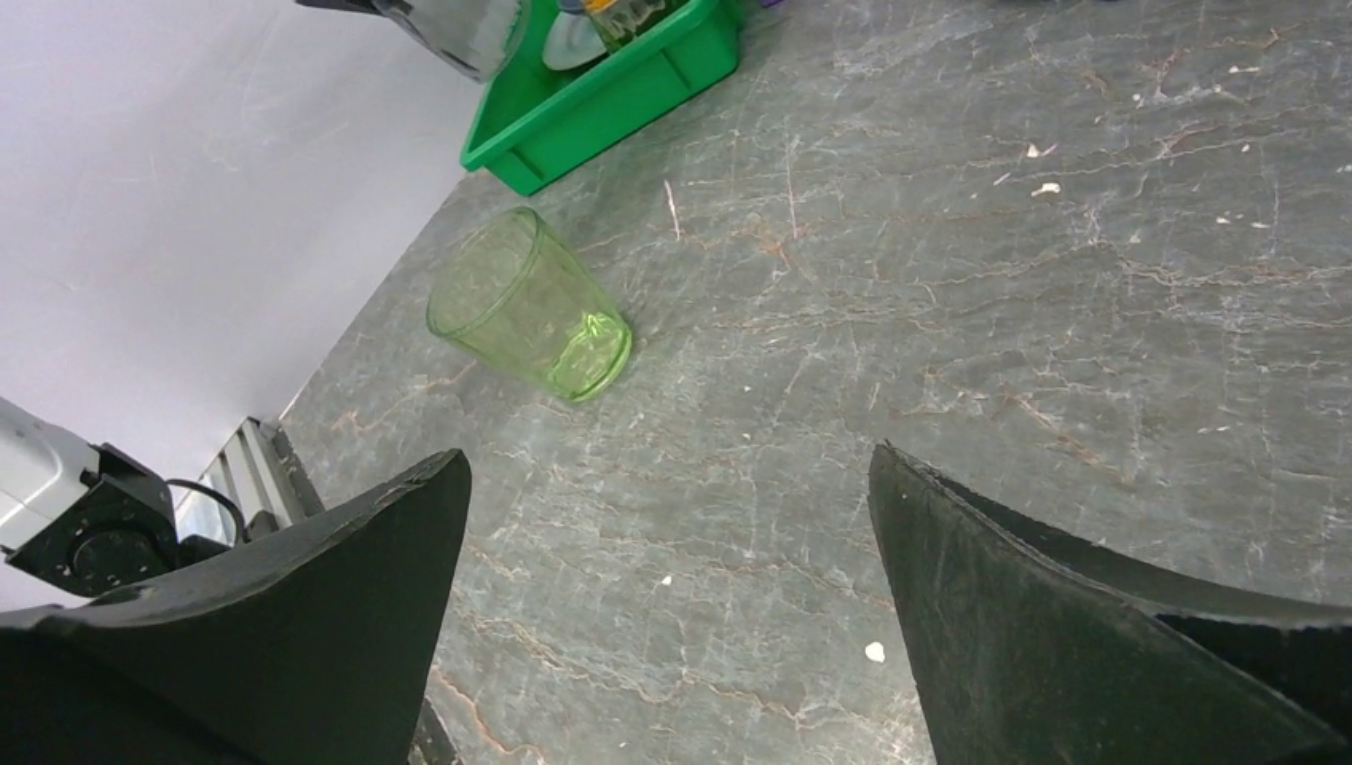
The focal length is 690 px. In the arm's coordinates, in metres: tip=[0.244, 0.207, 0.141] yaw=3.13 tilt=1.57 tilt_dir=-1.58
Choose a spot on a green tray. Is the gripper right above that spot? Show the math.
Green tray: at (555, 115)
Where the gripper would land: (885, 638)
Offset right in the image ≈ -0.151 m
Offset up in the image ≈ 0.400 m
Image right, in the arm's axes = (cos(yaw), sin(yaw)) = (cos(3.13), sin(3.13)) = (-1.000, 0.012)
Image up, in the arm's axes = (-sin(yaw), cos(yaw)) = (-0.012, -1.000)
Move = offset right · image right + offset up · image up = -0.151 · (-1.000, 0.012) + 0.400 · (-0.012, -1.000) = (0.146, -0.402) m
Target = tip + move = (0.244, 0.207) + (0.146, -0.402) = (0.390, -0.195) m
Length of the move = √(0.146² + (-0.402)²) = 0.428 m
Lined up (within 0.02 m)? 0.428 ≥ 0.02, so no
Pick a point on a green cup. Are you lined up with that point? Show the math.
Green cup: at (518, 306)
Where the gripper would land: (885, 638)
Offset right in the image ≈ -0.122 m
Offset up in the image ≈ 0.161 m
Image right, in the arm's axes = (cos(yaw), sin(yaw)) = (cos(3.13), sin(3.13)) = (-1.000, 0.012)
Image up, in the arm's axes = (-sin(yaw), cos(yaw)) = (-0.012, -1.000)
Move = offset right · image right + offset up · image up = -0.122 · (-1.000, 0.012) + 0.161 · (-0.012, -1.000) = (0.120, -0.162) m
Target = tip + move = (0.244, 0.207) + (0.120, -0.162) = (0.364, 0.045) m
Length of the move = √(0.120² + (-0.162)²) = 0.202 m
Lined up (within 0.02 m)? 0.202 ≥ 0.02, so no
